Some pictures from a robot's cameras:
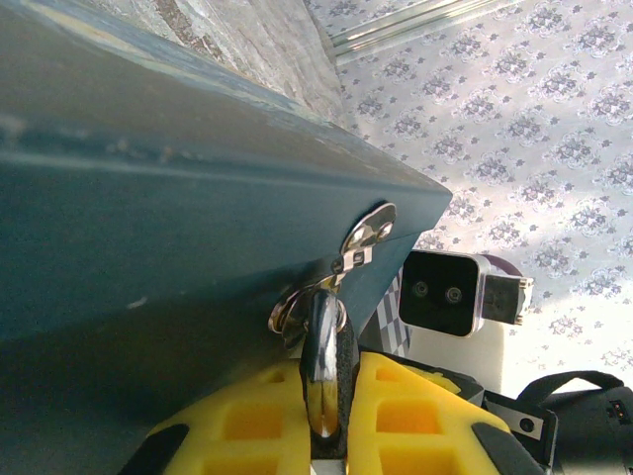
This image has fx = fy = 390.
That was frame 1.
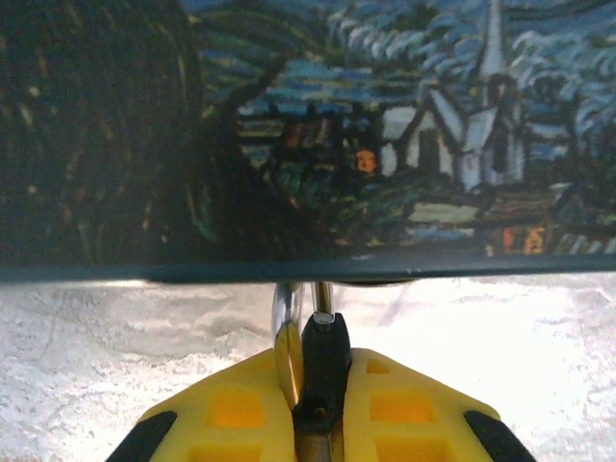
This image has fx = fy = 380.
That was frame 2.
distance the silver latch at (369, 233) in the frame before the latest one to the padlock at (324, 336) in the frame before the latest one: 3.2cm
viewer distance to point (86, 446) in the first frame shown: 6.4cm
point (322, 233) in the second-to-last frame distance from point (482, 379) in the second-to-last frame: 16.7cm
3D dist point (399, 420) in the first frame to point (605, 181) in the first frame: 72.9cm
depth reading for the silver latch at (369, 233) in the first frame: 9.3cm
